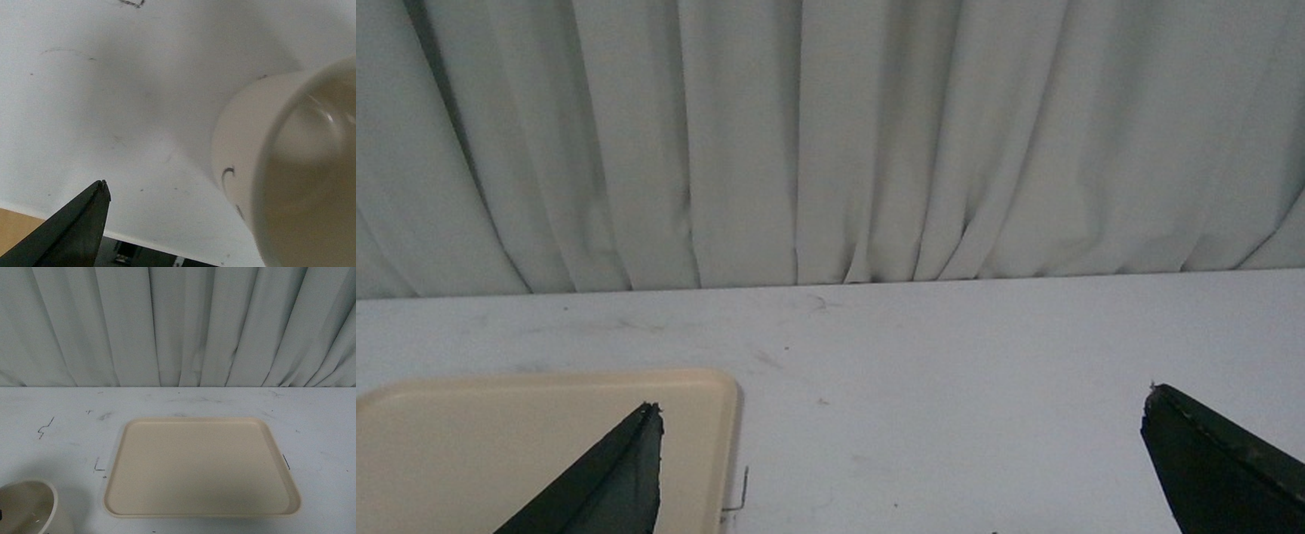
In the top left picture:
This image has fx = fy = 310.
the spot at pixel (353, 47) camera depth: 183 millimeters
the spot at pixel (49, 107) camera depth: 172 millimeters
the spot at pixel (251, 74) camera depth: 179 millimeters
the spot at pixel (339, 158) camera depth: 183 millimeters
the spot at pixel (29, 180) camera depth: 175 millimeters
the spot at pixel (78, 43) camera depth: 169 millimeters
